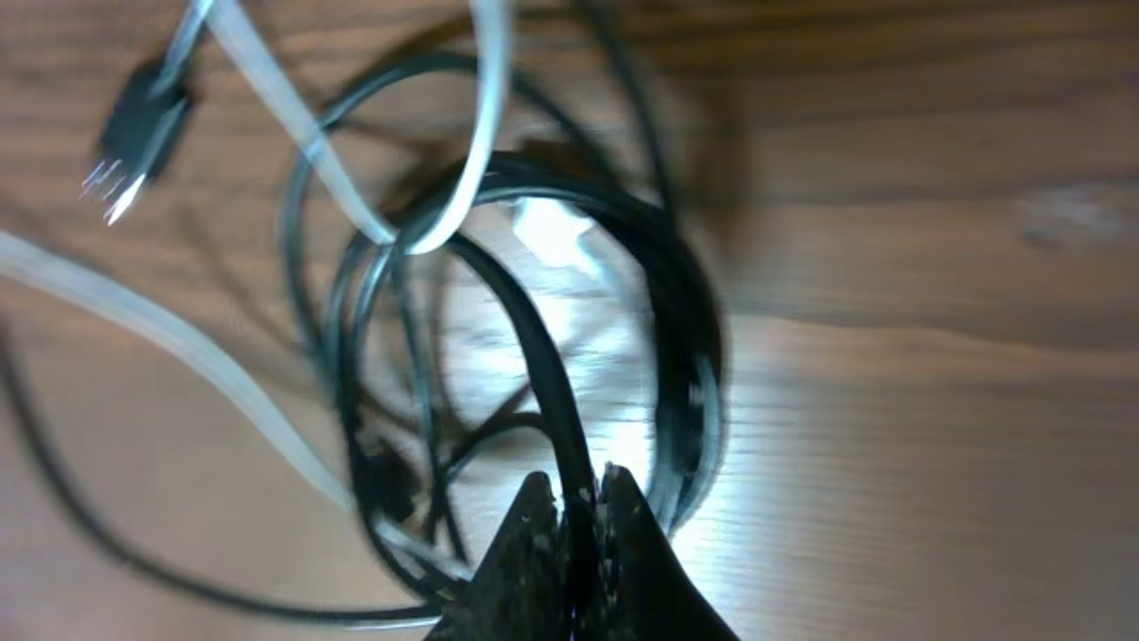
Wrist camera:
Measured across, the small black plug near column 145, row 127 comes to 0.8 in.
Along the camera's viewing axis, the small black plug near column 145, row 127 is 6.0 in out.
